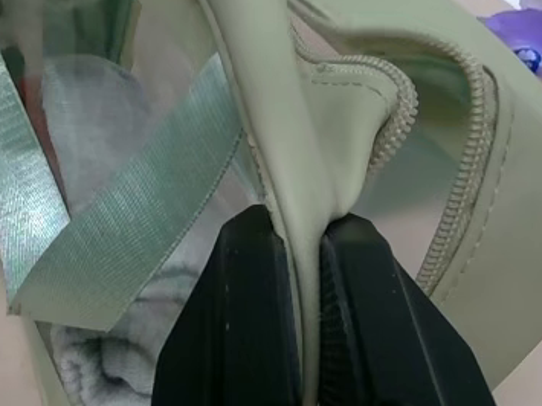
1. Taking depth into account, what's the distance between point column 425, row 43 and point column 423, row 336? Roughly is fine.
roughly 53 mm
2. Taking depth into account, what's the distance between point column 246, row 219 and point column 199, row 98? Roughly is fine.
roughly 30 mm
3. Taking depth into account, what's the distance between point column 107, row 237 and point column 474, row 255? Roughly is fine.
roughly 69 mm
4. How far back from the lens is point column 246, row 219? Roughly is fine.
roughly 85 mm
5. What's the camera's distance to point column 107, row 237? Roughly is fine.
roughly 122 mm
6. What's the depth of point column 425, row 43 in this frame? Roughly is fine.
roughly 102 mm
